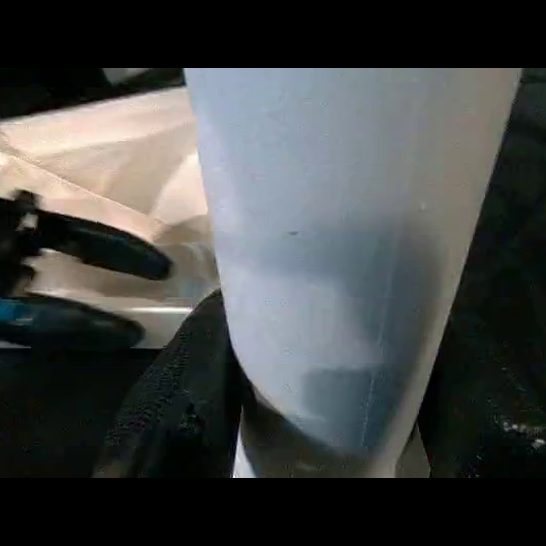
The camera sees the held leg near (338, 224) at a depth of 5.1 cm.
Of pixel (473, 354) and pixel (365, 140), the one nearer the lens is pixel (365, 140).
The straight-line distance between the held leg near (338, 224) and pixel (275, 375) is 3.0 cm.
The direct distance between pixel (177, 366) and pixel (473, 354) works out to 5.1 cm.
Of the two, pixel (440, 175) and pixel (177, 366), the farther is pixel (177, 366).
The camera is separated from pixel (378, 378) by 6.4 cm.
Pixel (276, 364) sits 6.6 cm from the camera.
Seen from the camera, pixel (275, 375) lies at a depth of 6.8 cm.
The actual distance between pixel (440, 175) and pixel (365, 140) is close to 1.1 cm.
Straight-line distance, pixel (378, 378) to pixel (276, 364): 1.6 cm.
